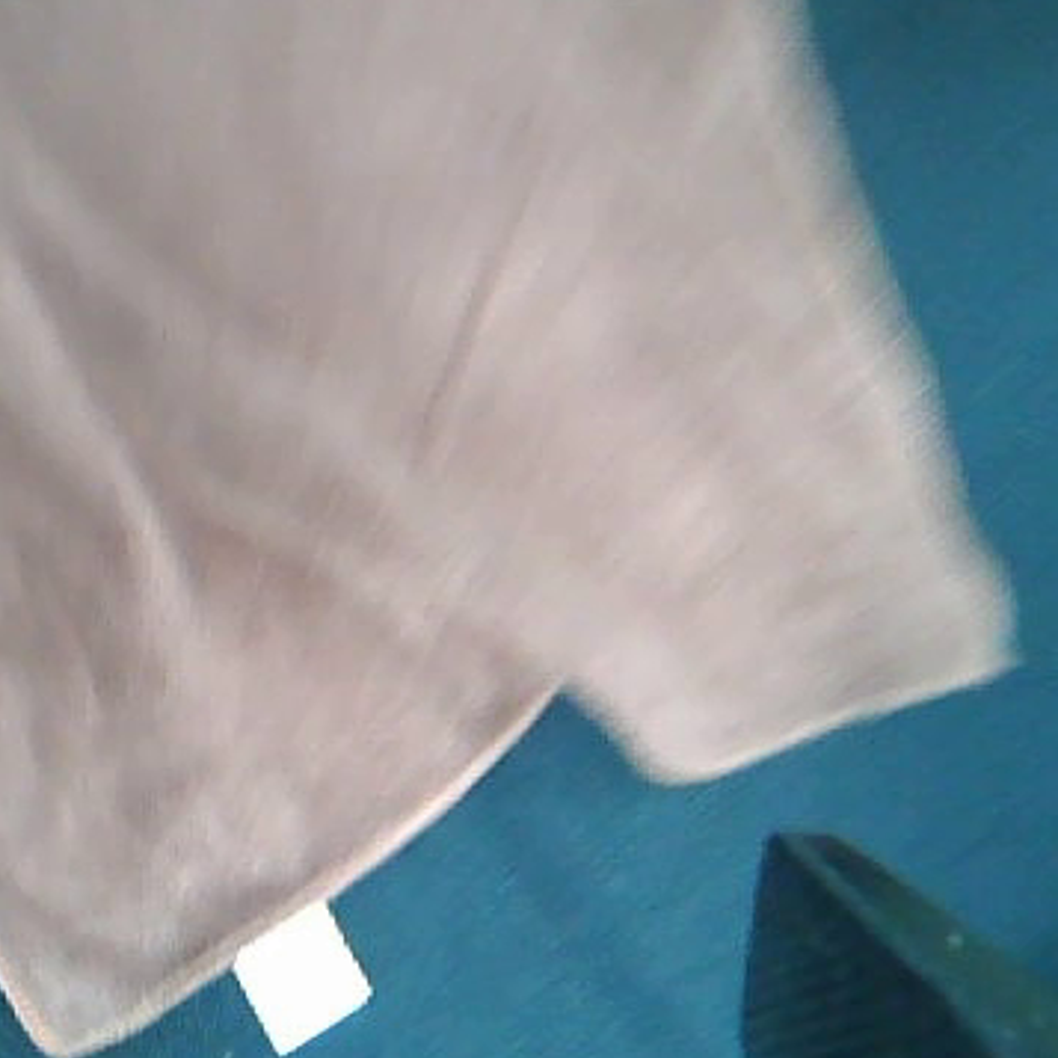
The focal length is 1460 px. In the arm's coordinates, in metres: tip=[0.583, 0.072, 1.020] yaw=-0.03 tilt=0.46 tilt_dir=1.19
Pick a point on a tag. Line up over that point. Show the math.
Tag: at (303, 979)
Going straight down, the gripper lands at: (144, 744)
Error right in the picture ~ 0.046 m
Error up in the picture ~ -0.065 m
Picture right, in the arm's axes = (cos(yaw), sin(yaw)) = (cos(-0.03), sin(-0.03)) = (1.000, -0.030)
Picture up, in the arm's axes = (-sin(yaw), cos(yaw)) = (0.030, 1.000)
Move = error right * picture right + error up * picture up = 0.046 * (1.000, -0.030) + (-0.065) * (0.030, 1.000) = (0.044, -0.066) m
Target = tip + move = (0.583, 0.072) + (0.044, -0.066) = (0.627, 0.006) m
Length of the move = sqrt(0.044**2 + (-0.066)**2) = 0.079 m
Lined up before moving (within 0.02 m)? 0.079 >= 0.02, so no
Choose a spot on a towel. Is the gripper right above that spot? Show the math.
Towel: at (235, 416)
Going straight down, the gripper lands at: (144, 744)
Error right in the picture ~ 0.023 m
Error up in the picture ~ 0.093 m
Picture right, in the arm's axes = (cos(yaw), sin(yaw)) = (cos(-0.03), sin(-0.03)) = (1.000, -0.030)
Picture up, in the arm's axes = (-sin(yaw), cos(yaw)) = (0.030, 1.000)
Move = error right * picture right + error up * picture up = 0.023 * (1.000, -0.030) + 0.093 * (0.030, 1.000) = (0.026, 0.092) m
Target = tip + move = (0.583, 0.072) + (0.026, 0.092) = (0.609, 0.164) m
Length of the move = sqrt(0.026**2 + 0.092**2) = 0.096 m
Lined up (within 0.02 m)? 0.096 >= 0.02, so no
